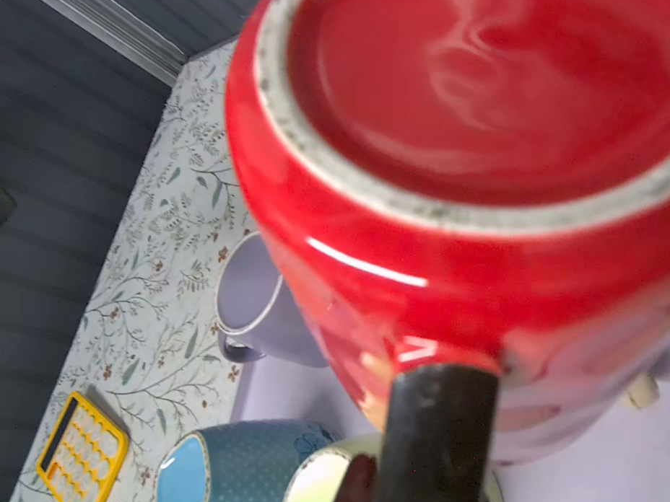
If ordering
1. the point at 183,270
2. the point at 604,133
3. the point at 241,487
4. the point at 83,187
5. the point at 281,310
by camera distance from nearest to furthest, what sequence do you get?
the point at 604,133
the point at 241,487
the point at 281,310
the point at 183,270
the point at 83,187

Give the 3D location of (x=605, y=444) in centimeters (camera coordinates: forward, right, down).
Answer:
(24.5, 14.3, 9.6)

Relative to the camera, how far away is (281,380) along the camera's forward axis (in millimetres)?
434

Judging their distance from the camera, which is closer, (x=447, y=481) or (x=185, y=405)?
(x=447, y=481)

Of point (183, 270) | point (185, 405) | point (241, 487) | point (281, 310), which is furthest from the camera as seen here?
point (183, 270)

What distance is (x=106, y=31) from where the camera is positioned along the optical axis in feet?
2.746

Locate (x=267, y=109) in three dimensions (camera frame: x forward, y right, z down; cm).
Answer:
(6.4, -0.8, -1.7)

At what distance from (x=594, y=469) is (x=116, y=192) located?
31.83 inches

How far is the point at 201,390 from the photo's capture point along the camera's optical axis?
20.10 inches

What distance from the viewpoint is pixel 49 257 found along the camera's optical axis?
79.5cm

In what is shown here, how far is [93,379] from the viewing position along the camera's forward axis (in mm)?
664

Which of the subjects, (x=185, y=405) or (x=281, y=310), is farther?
(x=185, y=405)

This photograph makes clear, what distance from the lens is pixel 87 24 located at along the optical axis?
2.704 ft

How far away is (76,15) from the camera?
31.95 inches

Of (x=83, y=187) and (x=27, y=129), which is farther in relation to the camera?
(x=83, y=187)

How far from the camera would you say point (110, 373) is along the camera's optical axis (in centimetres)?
64.0

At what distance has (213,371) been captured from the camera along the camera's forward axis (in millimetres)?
507

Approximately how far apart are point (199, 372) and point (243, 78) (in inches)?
19.09

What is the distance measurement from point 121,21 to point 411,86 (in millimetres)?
919

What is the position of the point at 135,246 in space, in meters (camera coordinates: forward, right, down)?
(0.720, -0.264, -0.010)

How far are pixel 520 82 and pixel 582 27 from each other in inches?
0.52

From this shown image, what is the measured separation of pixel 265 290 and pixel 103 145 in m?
0.621
